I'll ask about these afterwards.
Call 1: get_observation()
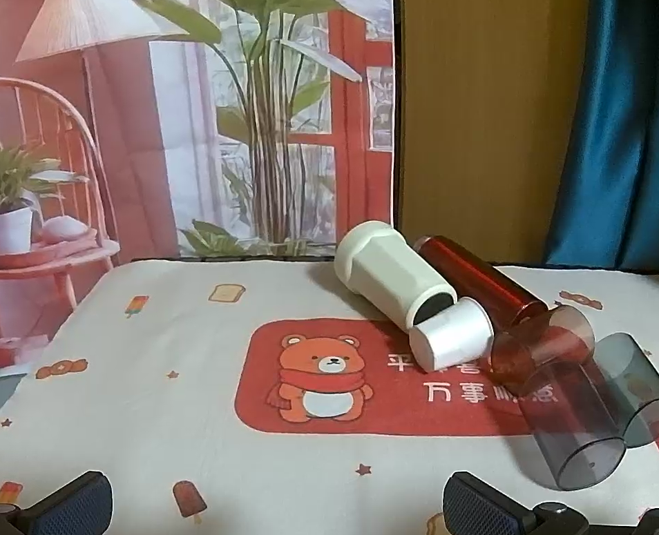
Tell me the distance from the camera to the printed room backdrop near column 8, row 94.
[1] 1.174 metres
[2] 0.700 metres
2

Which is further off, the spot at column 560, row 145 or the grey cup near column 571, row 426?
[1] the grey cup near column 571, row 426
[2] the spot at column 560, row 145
2

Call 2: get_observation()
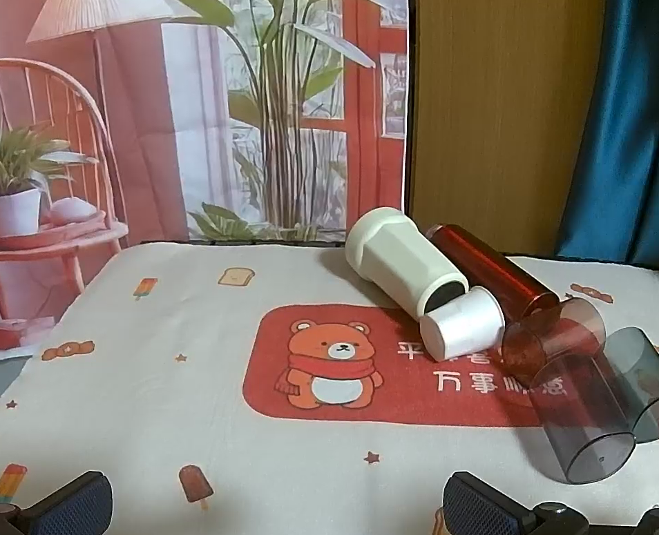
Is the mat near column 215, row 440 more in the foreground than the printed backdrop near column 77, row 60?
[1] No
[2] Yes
2

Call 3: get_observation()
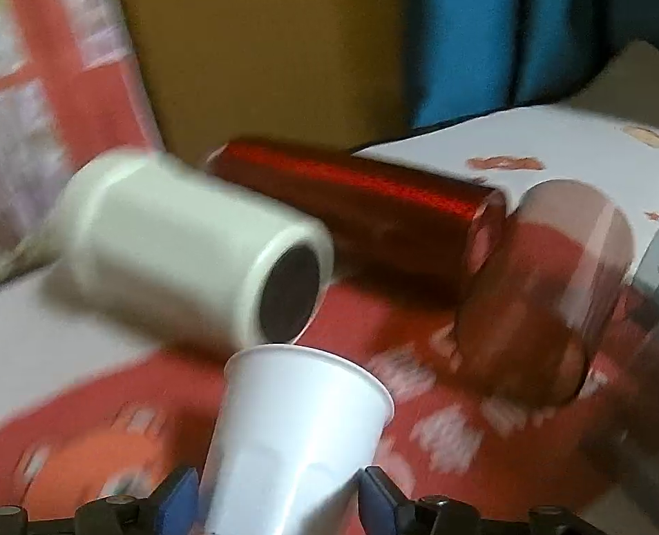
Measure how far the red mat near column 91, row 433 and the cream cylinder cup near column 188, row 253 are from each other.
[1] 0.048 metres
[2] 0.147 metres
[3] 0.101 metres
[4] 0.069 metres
3

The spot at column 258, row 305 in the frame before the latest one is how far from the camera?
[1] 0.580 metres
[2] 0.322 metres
1

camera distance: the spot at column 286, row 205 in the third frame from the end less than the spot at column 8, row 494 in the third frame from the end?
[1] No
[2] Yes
1

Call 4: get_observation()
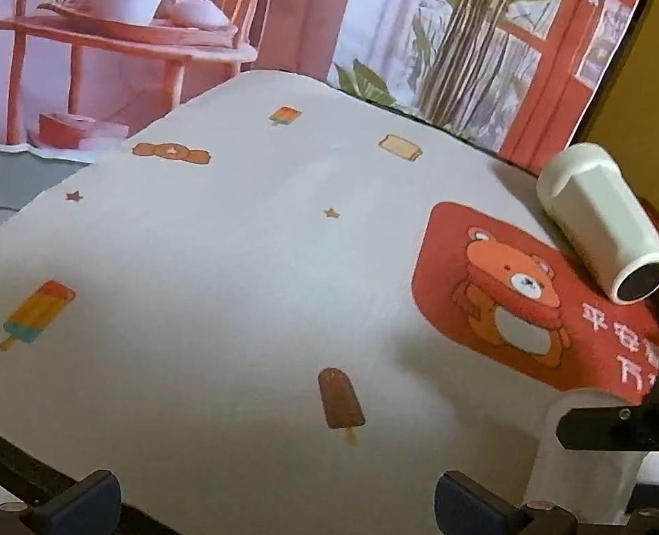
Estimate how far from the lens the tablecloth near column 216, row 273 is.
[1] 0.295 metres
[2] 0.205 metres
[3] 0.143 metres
1

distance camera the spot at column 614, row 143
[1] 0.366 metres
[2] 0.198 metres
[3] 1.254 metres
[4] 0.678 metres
4

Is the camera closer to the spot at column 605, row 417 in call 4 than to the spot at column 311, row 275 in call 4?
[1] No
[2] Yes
2

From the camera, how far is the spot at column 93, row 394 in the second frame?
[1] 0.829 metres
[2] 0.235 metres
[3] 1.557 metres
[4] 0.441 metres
4

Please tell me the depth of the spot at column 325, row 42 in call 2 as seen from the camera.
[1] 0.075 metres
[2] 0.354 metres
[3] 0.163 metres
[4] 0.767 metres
4

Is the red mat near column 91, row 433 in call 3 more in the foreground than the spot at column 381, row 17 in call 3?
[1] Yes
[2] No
1

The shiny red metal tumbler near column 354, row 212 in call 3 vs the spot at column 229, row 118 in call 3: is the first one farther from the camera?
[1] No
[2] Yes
1

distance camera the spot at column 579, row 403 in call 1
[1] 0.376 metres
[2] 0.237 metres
1

